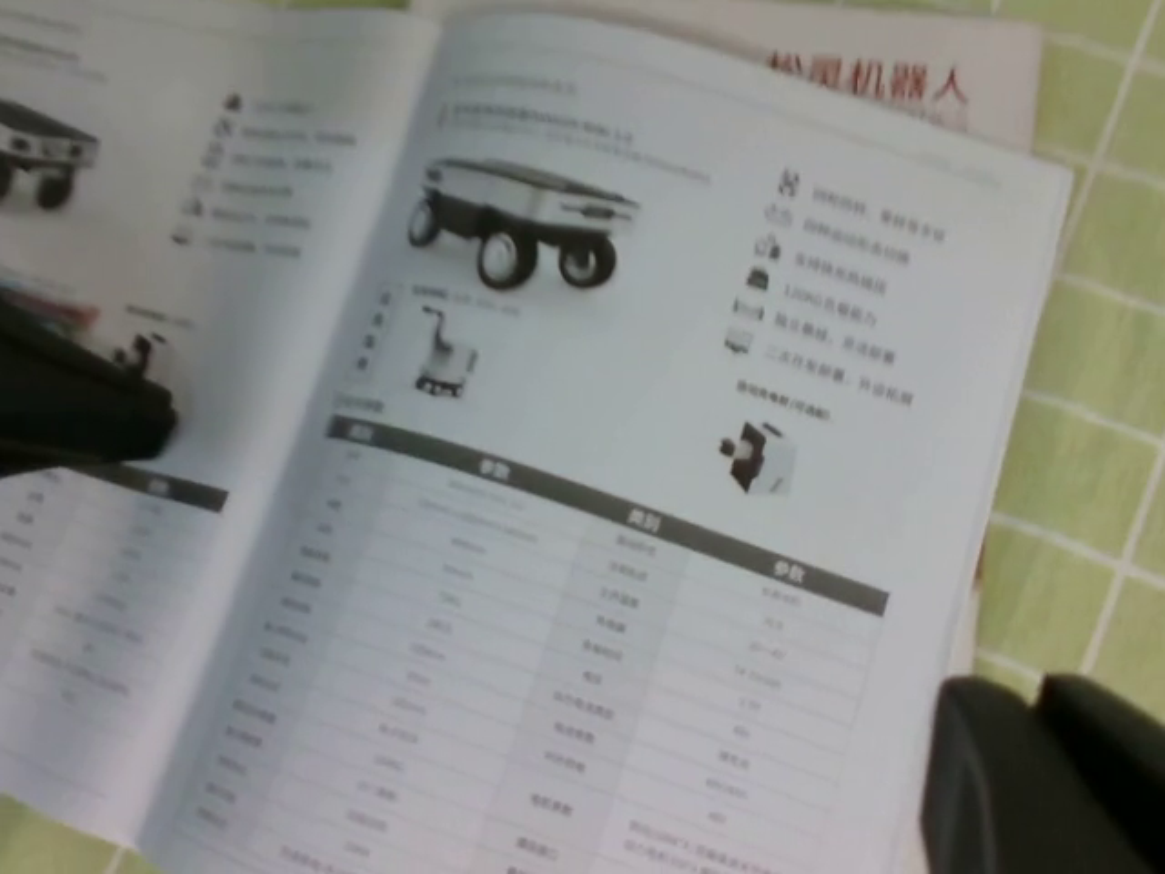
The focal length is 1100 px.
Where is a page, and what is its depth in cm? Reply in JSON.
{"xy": [612, 581], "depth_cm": 31.6}
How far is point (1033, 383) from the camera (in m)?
0.333
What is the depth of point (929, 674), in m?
0.305
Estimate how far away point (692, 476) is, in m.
0.323
